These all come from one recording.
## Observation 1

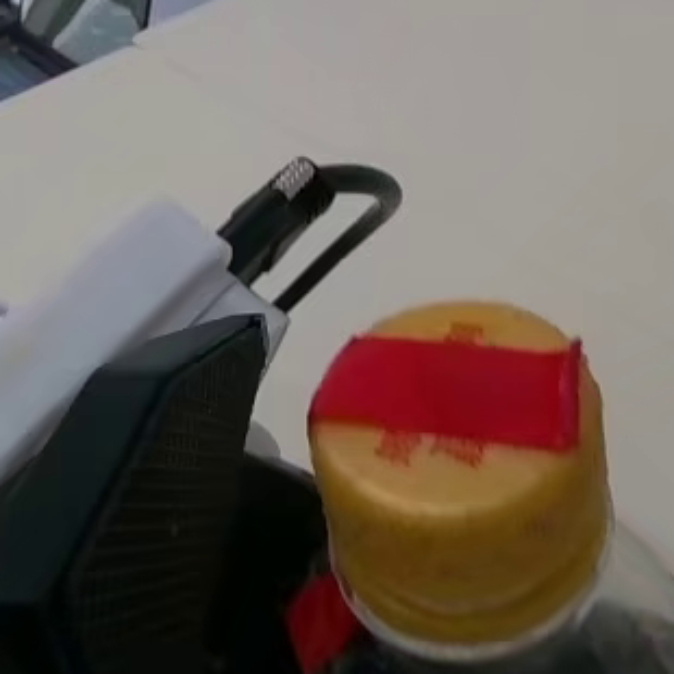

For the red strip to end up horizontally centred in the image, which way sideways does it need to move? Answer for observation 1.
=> left
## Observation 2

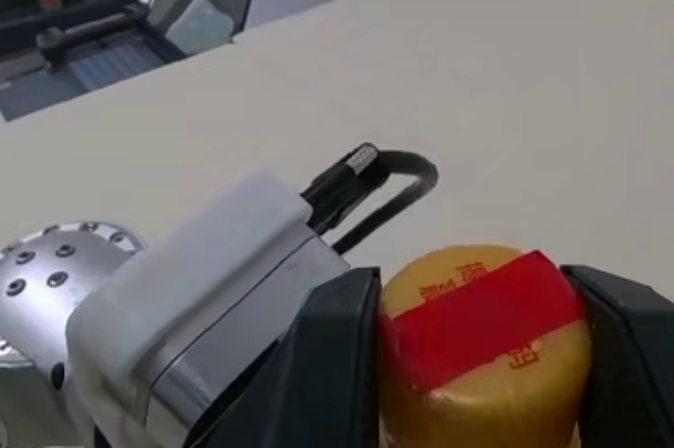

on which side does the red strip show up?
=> right
